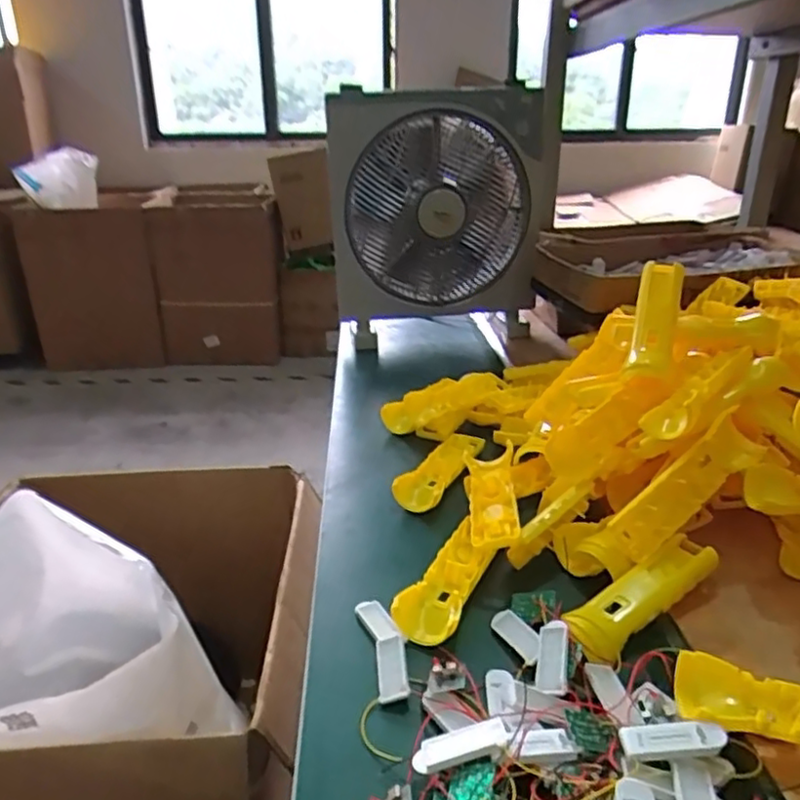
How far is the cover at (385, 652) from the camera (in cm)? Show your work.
Opposite edges: (373, 600), (399, 701)
Physical span ~ 7.9 cm
Apparent span = sqrt((399 - 373)**2 + (701 - 600)**2) = 104 px
Focal length ~ 640 px
Depth = focal length * physical span / apparent span = 640 * 7.9 / 104 = 48.6 cm
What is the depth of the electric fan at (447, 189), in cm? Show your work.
Opposite edges: (431, 90), (431, 316)
Physical span ~ 39.0 cm
Apparent span = 316 - 90 = 226 px
Depth = focal length * physical span / apparent span = 640 * 39.0 / 226 = 110.4 cm
